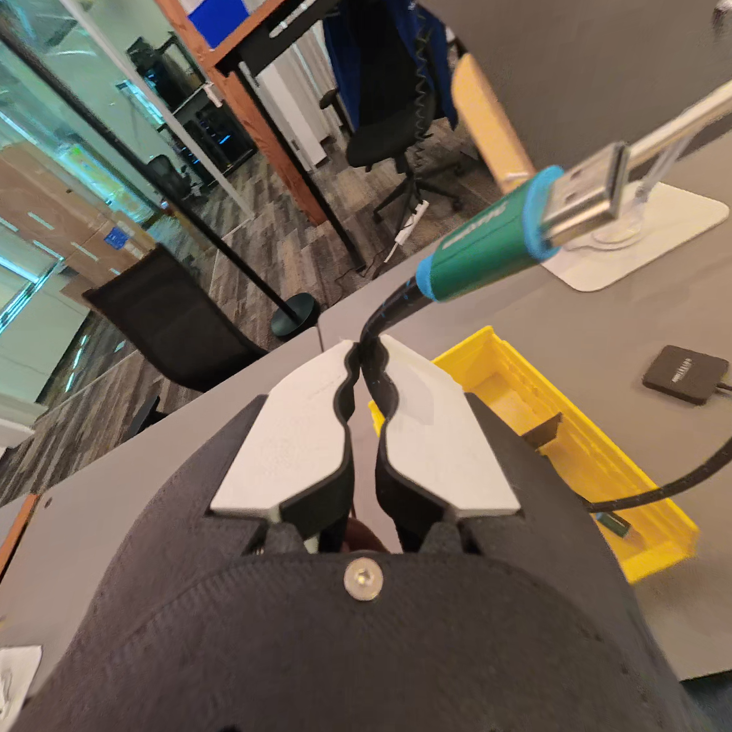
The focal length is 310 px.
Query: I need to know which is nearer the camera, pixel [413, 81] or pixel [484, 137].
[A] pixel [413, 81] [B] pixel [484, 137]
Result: B
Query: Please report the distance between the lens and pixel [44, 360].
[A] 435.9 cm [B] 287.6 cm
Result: A
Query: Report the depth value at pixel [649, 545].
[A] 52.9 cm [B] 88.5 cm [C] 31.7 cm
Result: C
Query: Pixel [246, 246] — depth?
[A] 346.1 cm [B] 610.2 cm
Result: A
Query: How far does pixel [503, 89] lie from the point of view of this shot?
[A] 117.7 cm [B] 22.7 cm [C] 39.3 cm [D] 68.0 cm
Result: C
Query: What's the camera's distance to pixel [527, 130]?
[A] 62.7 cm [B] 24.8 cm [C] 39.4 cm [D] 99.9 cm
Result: C
